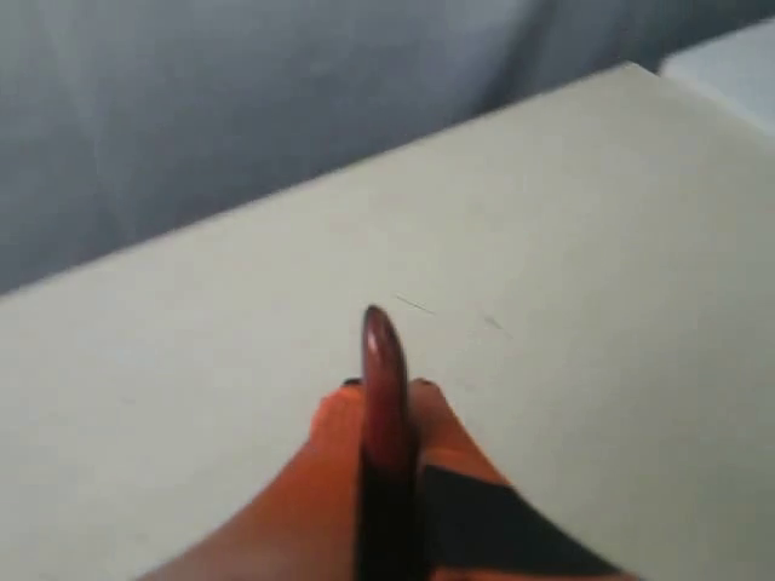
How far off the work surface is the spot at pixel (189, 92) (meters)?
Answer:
0.028
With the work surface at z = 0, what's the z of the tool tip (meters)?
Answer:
0.211
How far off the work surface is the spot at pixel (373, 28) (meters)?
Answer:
0.052
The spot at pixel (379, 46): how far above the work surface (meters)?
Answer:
0.033
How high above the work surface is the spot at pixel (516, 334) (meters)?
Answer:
0.000
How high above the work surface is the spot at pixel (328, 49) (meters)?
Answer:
0.040
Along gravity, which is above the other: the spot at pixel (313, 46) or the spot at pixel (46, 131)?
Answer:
spot at pixel (313, 46)
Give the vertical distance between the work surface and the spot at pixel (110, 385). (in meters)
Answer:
0.000
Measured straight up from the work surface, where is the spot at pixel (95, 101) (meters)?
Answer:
0.037
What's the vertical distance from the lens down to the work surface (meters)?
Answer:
0.320
